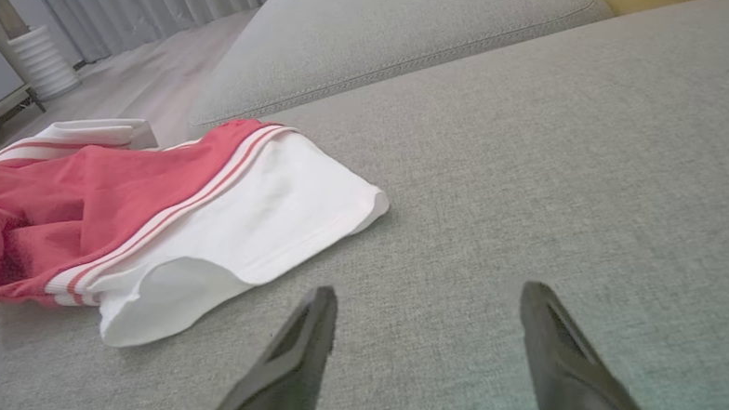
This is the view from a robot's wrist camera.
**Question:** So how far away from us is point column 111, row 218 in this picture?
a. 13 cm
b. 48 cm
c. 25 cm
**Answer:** c.

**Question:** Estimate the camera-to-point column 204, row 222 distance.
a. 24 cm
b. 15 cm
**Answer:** a.

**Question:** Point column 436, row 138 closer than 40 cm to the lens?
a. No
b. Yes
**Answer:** b.

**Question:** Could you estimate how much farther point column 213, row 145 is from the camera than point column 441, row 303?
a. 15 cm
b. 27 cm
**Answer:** a.

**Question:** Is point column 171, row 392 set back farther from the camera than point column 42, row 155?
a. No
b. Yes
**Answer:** a.

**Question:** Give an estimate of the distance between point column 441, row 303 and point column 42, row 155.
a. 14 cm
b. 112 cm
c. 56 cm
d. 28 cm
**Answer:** d.

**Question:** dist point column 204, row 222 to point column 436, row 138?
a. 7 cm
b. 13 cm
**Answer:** b.

